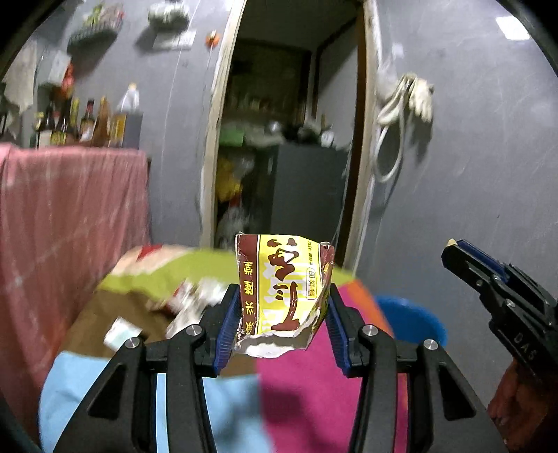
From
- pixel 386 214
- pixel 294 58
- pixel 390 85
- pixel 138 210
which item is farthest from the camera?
pixel 294 58

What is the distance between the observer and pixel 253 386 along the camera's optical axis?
0.575 ft

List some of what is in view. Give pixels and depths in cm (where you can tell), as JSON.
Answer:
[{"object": "pink-draped counter", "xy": [70, 209]}, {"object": "open doorway", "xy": [286, 139]}, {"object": "torn brown-and-yellow carton", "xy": [283, 289], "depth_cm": 10.0}, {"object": "multicoloured tablecloth", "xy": [314, 383], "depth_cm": 18.7}, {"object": "blue bucket", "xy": [415, 324], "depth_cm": 46.0}, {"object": "white cable", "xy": [401, 115]}]

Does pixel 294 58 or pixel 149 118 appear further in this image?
pixel 294 58

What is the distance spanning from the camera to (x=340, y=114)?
1387mm

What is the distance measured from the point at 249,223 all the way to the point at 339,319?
5.570 ft

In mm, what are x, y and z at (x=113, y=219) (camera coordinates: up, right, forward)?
(37, -384, 382)

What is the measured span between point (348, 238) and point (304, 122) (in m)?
1.401

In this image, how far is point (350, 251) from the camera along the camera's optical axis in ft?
3.525

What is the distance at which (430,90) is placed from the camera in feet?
1.919

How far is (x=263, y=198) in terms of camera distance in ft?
4.549

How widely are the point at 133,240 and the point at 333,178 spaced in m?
1.161

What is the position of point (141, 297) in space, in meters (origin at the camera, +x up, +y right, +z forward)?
(-0.097, -0.216, 0.271)

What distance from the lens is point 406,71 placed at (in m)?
0.681

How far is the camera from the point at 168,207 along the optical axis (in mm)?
731

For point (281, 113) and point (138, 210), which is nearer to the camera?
point (138, 210)

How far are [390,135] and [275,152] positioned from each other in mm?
640

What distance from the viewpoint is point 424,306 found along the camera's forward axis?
712mm
